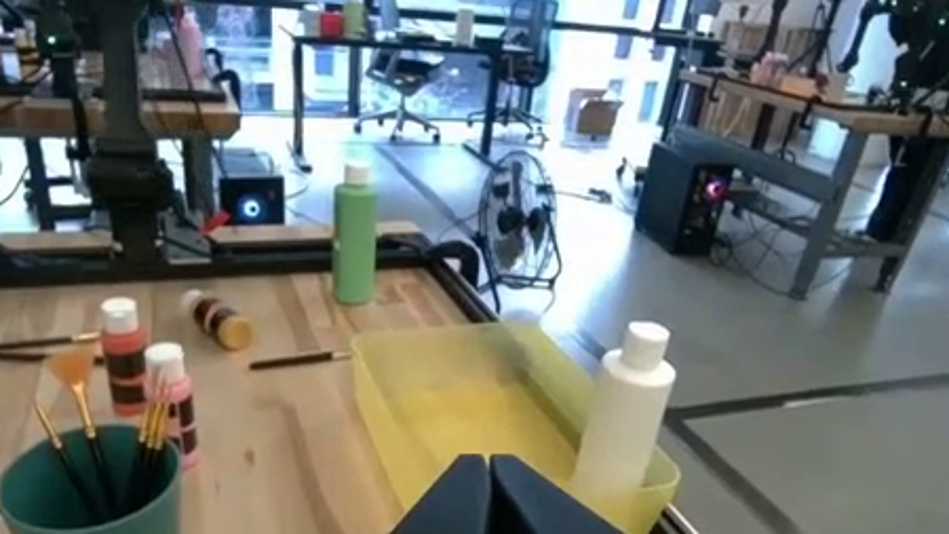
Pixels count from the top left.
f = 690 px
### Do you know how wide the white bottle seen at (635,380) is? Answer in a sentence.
The width of the white bottle seen at (635,380) is 4.7 centimetres.

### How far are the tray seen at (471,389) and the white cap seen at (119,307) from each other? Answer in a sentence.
In the real scene, the tray seen at (471,389) and the white cap seen at (119,307) are separated by 32.4 centimetres, point to point.

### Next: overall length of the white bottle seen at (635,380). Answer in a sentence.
The maximum extent of the white bottle seen at (635,380) is roughly 12.9 centimetres.

